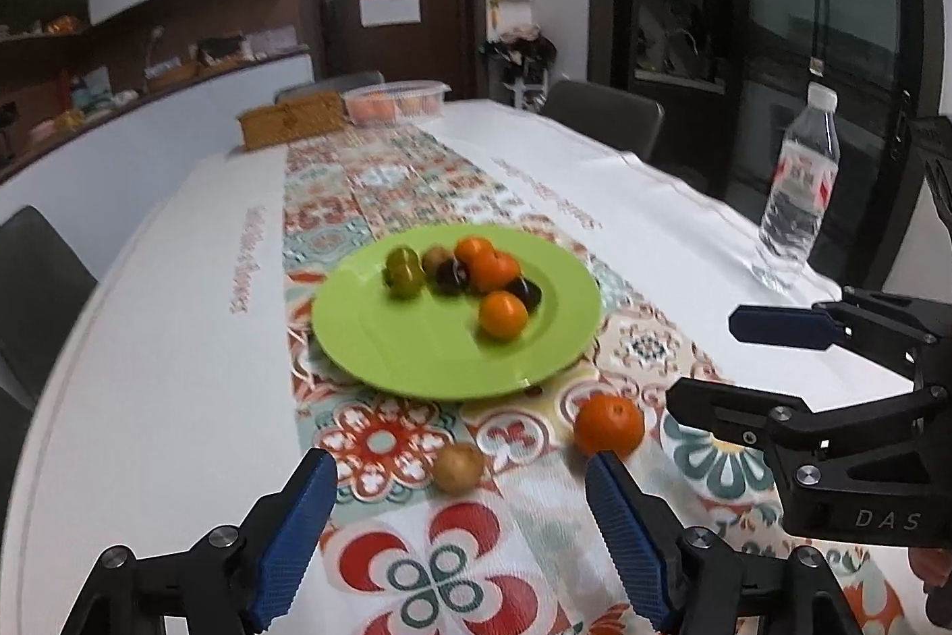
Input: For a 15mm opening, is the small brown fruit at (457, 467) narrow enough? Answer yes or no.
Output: No
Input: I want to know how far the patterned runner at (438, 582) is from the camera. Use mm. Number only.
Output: 174
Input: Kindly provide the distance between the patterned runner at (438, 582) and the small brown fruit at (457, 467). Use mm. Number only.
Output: 58
